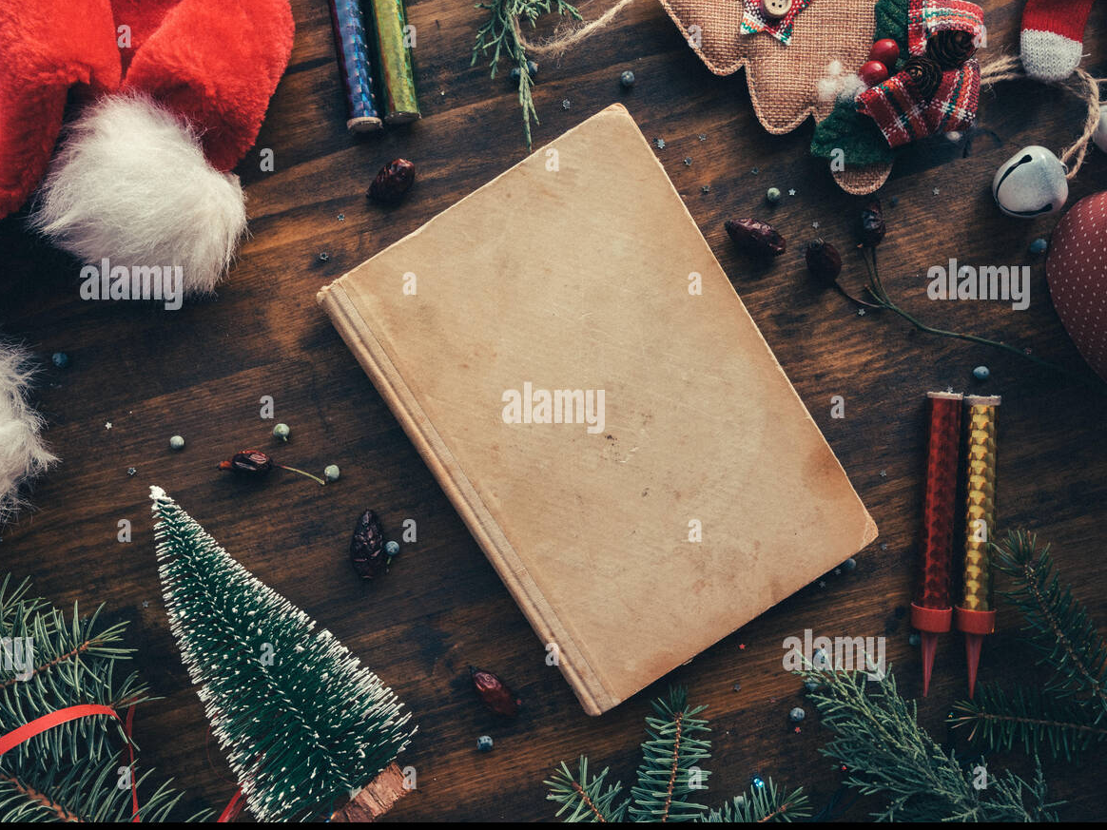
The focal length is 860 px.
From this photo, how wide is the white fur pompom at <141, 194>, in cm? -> Around 7.7 centimetres.
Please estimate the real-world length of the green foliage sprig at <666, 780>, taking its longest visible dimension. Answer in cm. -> Around 10.3 centimetres.
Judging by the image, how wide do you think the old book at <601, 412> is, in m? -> Around 0.142 metres.
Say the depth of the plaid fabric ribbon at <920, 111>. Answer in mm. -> Around 346 millimetres.
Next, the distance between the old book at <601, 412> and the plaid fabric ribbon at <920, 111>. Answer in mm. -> Around 177 millimetres.
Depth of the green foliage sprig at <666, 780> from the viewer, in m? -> Around 0.350 metres.
